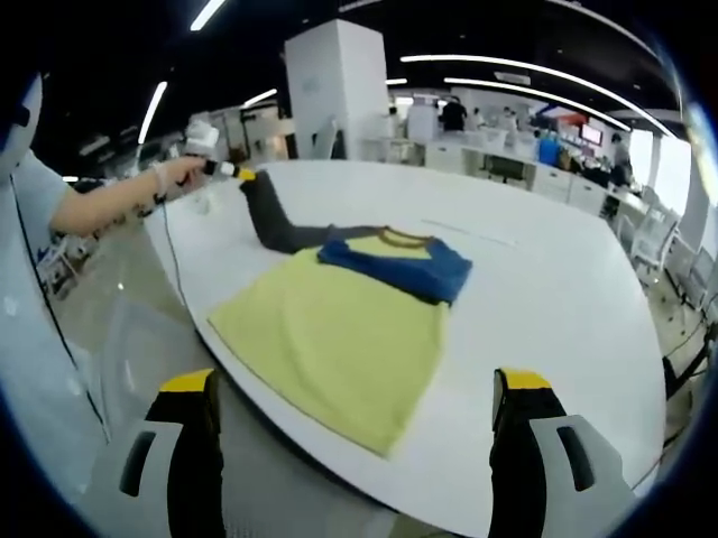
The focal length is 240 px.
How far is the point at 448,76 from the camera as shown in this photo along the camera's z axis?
4.83 meters

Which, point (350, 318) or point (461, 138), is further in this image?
point (461, 138)

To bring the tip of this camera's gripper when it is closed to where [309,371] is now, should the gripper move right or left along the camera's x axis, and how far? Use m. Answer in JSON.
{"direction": "left", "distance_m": 0.072}

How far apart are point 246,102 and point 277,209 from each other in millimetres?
6596

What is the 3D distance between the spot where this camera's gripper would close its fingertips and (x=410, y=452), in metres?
0.16

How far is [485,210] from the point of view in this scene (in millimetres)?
671

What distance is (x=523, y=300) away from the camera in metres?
0.35

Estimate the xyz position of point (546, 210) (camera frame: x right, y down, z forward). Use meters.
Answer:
(0.734, -0.230, 0.671)

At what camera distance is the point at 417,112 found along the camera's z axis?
2092 millimetres

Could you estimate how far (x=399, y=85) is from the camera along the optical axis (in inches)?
211.34

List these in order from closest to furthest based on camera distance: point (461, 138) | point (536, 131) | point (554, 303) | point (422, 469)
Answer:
point (422, 469) → point (554, 303) → point (461, 138) → point (536, 131)

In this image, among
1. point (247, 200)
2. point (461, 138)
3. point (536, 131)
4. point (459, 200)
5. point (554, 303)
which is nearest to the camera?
point (554, 303)

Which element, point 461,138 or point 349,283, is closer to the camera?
point 349,283

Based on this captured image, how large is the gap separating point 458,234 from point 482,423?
44.9 centimetres

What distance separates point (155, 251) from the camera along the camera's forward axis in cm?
65.7

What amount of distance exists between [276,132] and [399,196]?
606.1 centimetres

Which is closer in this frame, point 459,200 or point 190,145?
point 190,145

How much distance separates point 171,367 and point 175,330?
93 millimetres

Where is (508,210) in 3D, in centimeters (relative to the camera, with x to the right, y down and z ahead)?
(52.0, -20.4, 66.7)

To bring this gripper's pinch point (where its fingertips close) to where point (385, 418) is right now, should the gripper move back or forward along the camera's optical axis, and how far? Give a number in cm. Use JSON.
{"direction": "forward", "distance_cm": 10.3}

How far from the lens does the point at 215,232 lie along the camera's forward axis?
0.70m

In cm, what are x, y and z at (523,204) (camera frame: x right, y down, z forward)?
(63.7, -24.9, 71.3)

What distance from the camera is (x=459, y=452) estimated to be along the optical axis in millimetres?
182

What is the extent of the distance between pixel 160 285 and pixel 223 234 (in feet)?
0.87

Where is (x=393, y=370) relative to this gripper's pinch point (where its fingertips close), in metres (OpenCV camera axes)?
(0.038, 0.073, 0.156)

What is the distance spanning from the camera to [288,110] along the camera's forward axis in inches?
114.34

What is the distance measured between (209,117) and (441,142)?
5792mm
